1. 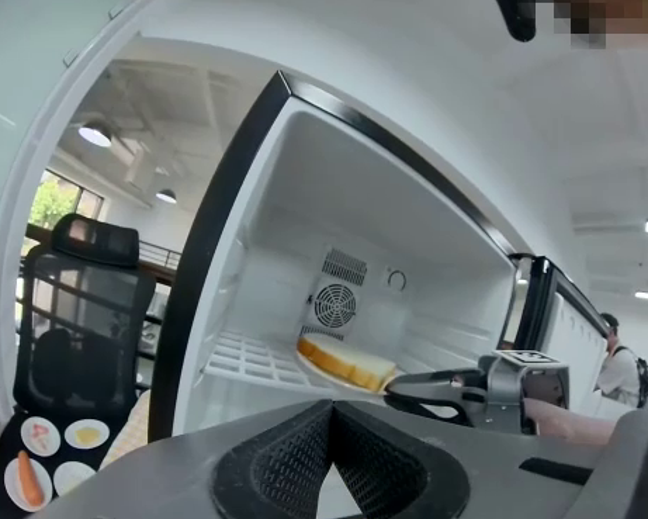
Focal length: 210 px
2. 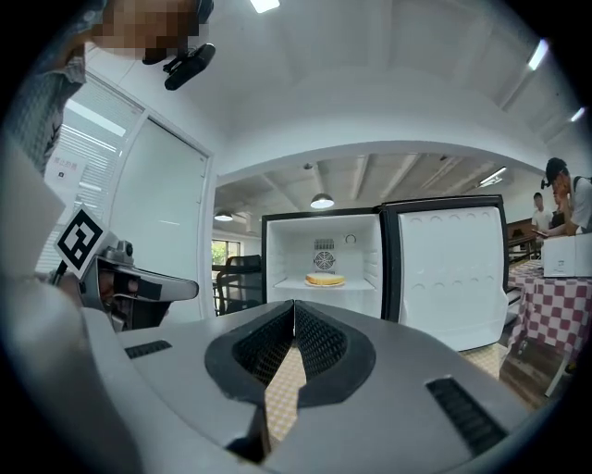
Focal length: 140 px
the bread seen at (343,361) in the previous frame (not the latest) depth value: 23 cm
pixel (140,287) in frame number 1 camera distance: 65 cm
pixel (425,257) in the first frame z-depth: 36 cm
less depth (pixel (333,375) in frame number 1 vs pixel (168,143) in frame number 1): Pixel (333,375) in frame number 1
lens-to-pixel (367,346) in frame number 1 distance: 40 cm
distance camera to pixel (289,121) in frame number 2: 150 cm
